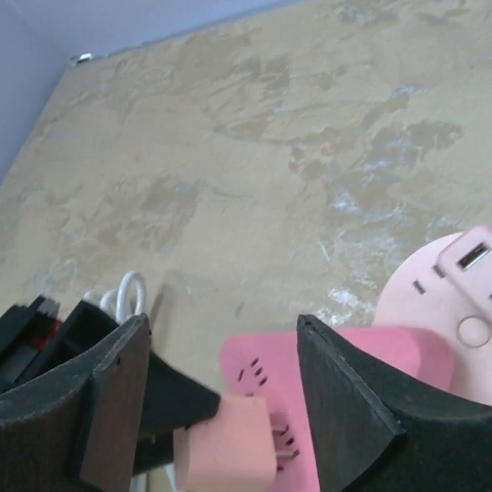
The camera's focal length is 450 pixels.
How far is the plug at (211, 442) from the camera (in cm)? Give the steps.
True size ≈ 4.6 cm
Opposite edges: (174, 444), (273, 441)
Size in the image = sqrt((273 - 174)^2 + (444 - 441)^2) = 99 px
Depth = focal length * true size / size in the image = 450 * 4.6 / 99 = 20.9 cm
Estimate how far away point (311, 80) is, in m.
0.395
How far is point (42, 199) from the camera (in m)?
0.556
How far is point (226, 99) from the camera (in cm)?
44.8
